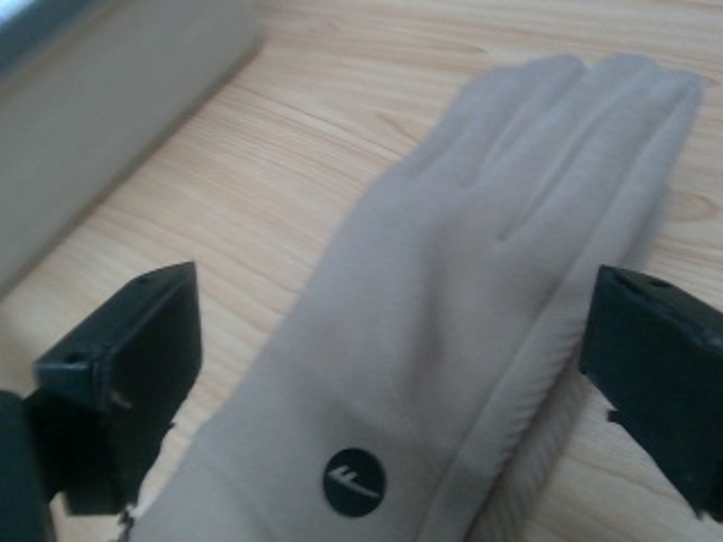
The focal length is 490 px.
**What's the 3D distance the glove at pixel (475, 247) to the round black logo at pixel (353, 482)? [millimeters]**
72 mm

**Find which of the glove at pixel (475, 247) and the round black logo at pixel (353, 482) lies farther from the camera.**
the glove

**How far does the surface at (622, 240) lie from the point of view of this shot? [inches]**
5.0 in

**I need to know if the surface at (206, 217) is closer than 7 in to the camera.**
no

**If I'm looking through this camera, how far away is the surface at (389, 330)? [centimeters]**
13.5 cm

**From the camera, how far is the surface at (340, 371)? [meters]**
0.133 m

